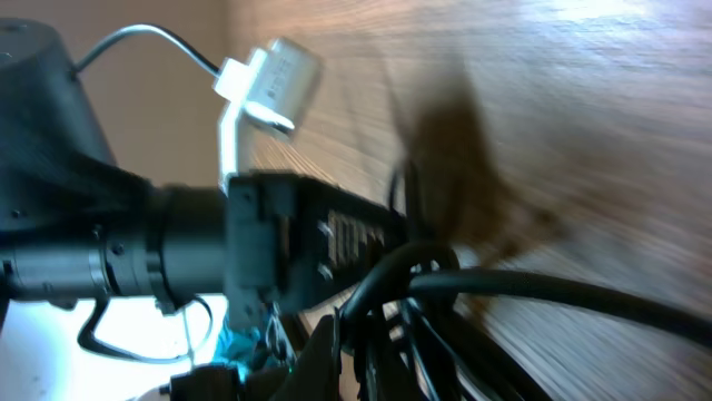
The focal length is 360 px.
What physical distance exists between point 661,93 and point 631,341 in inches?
3.05

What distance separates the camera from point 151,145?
735mm

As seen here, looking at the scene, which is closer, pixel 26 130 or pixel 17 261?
pixel 26 130

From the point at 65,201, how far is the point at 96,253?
0.082 ft

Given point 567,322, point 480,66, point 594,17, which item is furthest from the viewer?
point 480,66

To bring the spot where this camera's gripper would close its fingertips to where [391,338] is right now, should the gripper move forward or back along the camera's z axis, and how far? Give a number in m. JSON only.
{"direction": "back", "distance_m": 0.018}

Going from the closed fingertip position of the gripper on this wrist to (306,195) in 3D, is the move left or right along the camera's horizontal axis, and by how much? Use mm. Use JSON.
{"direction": "left", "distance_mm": 21}

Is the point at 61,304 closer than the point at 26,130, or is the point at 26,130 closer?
the point at 26,130

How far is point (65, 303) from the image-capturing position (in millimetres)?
166

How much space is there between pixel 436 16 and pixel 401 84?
4.3 cm

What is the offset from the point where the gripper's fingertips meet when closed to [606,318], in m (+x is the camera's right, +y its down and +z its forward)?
(0.086, 0.005, 0.026)

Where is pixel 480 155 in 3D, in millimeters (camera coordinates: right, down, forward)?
(58, -20, 164)

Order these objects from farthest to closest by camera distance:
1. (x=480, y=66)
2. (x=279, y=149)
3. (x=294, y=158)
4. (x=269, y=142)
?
(x=269, y=142)
(x=279, y=149)
(x=294, y=158)
(x=480, y=66)

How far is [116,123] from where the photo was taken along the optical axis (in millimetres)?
693

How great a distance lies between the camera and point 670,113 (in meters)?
0.10

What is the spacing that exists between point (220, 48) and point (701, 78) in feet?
2.57

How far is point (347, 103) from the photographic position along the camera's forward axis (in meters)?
0.28

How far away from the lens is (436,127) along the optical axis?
0.19 m

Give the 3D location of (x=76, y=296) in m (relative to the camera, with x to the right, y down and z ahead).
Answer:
(-0.125, 0.044, 0.162)

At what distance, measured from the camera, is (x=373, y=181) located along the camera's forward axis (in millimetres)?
256

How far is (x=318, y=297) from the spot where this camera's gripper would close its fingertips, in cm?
7.6

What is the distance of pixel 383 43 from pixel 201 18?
2.051 feet

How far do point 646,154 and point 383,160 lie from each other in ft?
0.50

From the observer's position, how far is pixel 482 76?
0.16m

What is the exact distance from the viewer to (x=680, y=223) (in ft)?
0.33

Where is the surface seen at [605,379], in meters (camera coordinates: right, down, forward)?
(0.088, 0.063, 0.124)

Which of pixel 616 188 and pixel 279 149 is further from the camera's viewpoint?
pixel 279 149
